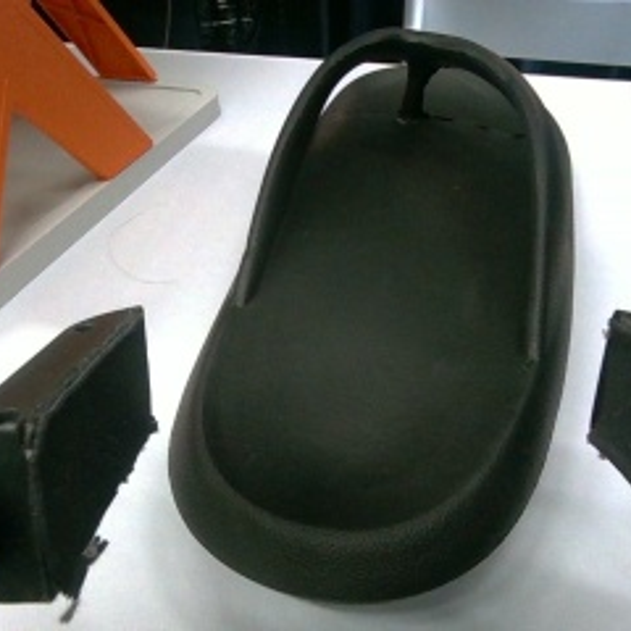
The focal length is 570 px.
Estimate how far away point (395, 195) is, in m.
0.216
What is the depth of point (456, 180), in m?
0.225
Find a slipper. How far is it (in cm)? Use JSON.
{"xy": [372, 400], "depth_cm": 14.1}
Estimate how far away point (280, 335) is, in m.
0.158
